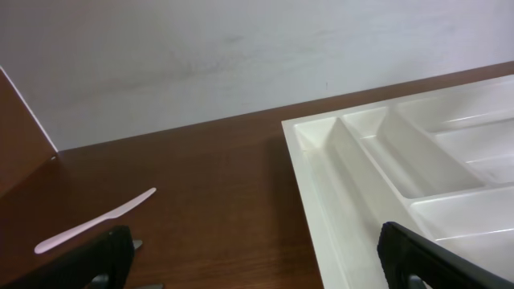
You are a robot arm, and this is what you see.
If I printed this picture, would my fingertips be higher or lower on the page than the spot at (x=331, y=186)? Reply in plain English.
In the picture, the fingertips appear lower than the spot at (x=331, y=186).

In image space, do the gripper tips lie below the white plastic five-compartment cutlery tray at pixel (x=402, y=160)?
Yes.

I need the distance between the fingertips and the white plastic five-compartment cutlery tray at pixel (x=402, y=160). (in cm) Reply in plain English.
33.8 cm, roughly.

